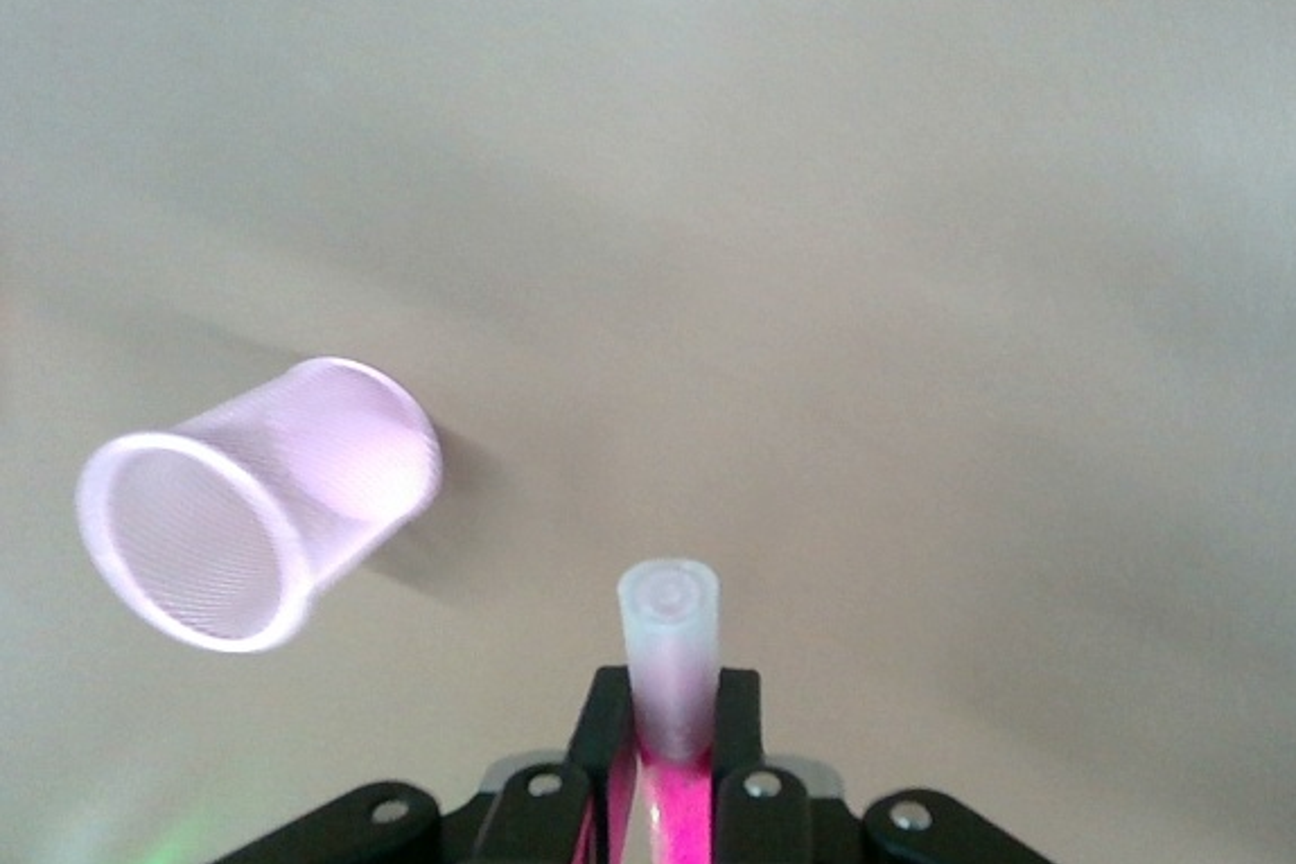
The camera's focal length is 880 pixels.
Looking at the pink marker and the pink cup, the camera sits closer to the pink marker.
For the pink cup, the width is 82 mm.
